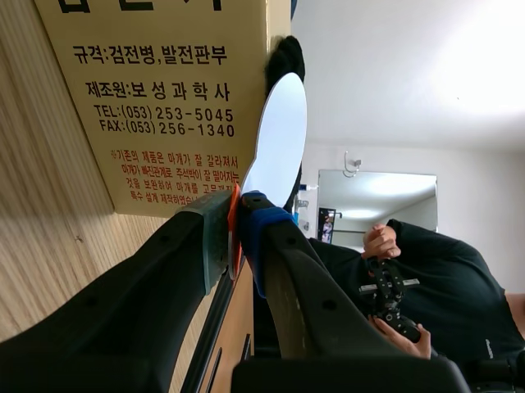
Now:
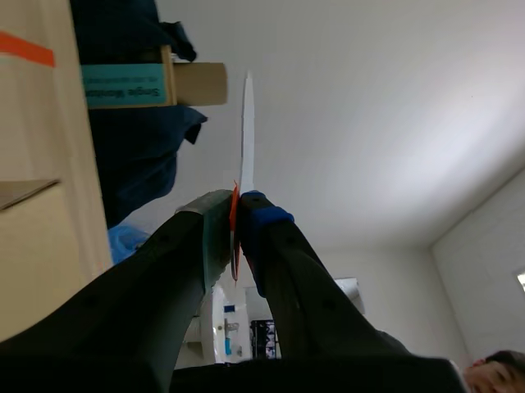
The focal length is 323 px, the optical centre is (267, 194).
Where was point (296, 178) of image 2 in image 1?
[402, 51]
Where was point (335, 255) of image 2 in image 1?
[418, 149]
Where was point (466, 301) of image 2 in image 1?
out of view
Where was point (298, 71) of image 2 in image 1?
out of view
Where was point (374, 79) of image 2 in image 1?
out of view
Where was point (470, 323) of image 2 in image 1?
out of view
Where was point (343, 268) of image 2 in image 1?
[424, 164]
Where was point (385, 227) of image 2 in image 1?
[489, 124]
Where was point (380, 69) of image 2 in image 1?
out of view
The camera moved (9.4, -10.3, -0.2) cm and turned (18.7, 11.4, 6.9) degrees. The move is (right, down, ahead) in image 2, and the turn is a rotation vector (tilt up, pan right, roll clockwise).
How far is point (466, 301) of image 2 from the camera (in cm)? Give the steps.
Same point in image 1: out of view, so can't triangulate
Depth by eye ~ 208.9 cm
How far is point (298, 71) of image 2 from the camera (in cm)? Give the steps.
Same point in image 1: out of view, so can't triangulate
Depth by eye ~ 104.8 cm
